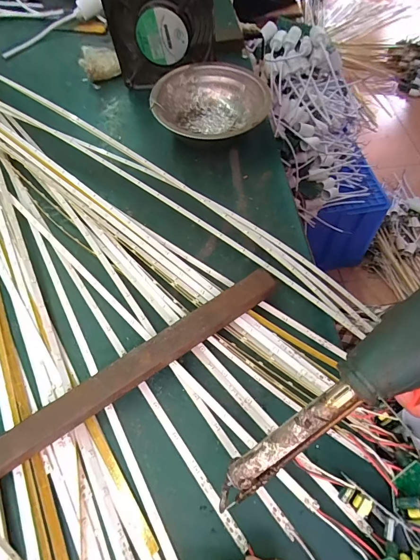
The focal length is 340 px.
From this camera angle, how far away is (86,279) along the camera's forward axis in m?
0.30

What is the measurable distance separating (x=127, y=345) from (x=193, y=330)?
6.0 centimetres

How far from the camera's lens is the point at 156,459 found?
23.2 centimetres

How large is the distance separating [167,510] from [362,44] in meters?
2.29

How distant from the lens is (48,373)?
0.26m

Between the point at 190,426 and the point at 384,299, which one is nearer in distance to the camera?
the point at 190,426

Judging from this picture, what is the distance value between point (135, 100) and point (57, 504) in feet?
1.47

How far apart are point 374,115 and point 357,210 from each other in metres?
0.93

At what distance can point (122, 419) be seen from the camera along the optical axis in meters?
0.25

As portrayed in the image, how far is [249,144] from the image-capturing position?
0.37m

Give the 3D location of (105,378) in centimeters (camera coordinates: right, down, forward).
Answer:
(-7.3, 6.8, 23.7)

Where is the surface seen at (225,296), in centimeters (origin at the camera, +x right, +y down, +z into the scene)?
(1.2, 1.3, 26.4)

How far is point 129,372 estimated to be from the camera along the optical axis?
0.24m

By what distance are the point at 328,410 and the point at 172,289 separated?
0.504 feet

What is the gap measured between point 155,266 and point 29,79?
1.308 feet

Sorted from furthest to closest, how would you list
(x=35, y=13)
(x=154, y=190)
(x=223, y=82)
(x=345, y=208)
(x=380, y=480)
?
(x=345, y=208)
(x=35, y=13)
(x=223, y=82)
(x=154, y=190)
(x=380, y=480)

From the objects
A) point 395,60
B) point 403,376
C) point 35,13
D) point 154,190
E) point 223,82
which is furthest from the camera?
point 395,60

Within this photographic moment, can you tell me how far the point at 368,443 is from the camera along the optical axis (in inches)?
8.91

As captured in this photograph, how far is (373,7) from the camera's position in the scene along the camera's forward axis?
6.372 ft

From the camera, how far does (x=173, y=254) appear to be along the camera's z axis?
0.987 feet

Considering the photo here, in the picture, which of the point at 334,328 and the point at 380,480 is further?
the point at 334,328

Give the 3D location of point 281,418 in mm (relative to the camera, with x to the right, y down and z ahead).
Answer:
(50, 97, 239)
